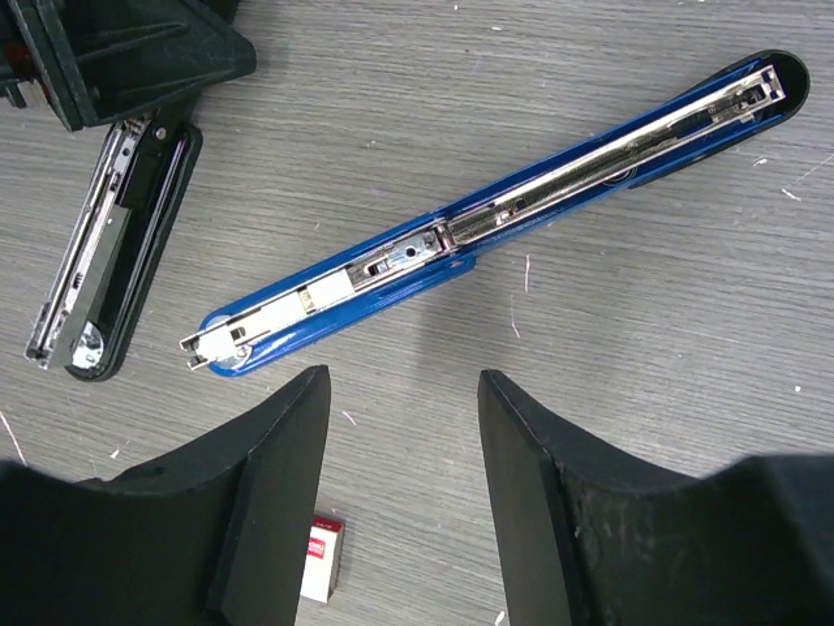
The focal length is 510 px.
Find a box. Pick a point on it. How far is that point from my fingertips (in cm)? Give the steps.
Where the fingertips would meet: at (402, 380), depth ≈ 14.9 cm
Box: at (329, 531), depth ≈ 26.0 cm
Forward = object depth − fingertip depth = 26.0 − 14.9 = 11.1 cm
Right of the fingertips ≈ -3.9 cm
Down from the fingertips ≈ 9.1 cm
Distance = √(forward² + right² + down²) = √(11.1² + (-3.9)² + 9.1²) = 14.9 cm
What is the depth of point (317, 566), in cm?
26.0
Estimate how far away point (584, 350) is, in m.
0.233
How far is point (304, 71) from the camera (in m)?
0.253
